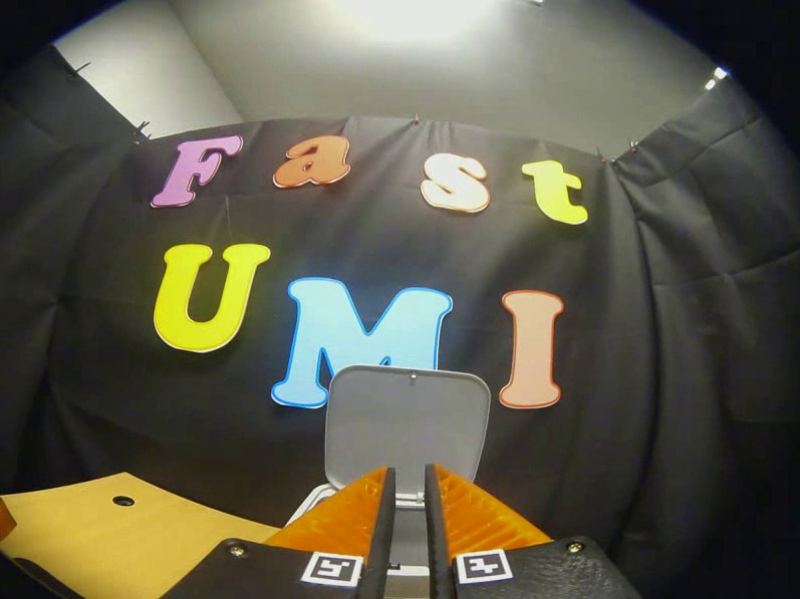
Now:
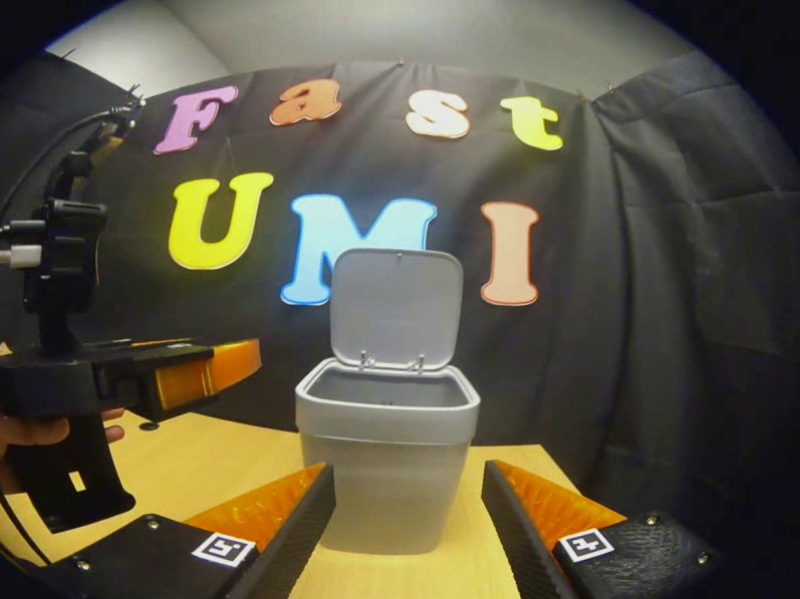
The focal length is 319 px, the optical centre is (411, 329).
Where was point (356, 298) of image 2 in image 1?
[358, 421]
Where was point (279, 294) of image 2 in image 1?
[270, 392]
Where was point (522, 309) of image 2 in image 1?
[543, 411]
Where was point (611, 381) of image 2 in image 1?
[636, 477]
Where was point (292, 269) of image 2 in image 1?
[286, 364]
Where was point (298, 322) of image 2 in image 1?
[290, 421]
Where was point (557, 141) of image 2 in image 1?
[582, 214]
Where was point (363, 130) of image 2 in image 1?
[374, 200]
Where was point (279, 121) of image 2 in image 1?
[283, 183]
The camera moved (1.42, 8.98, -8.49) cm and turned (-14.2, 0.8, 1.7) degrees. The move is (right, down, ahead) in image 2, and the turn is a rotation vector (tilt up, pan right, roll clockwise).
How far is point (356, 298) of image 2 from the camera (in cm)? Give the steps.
Match in image 1: (358, 421)
Lens distortion: too large to triangulate
Depth ≈ 46.3 cm
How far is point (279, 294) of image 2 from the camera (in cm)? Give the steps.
Match in image 1: (270, 392)
Lens distortion: too large to triangulate
Depth ≈ 68.5 cm
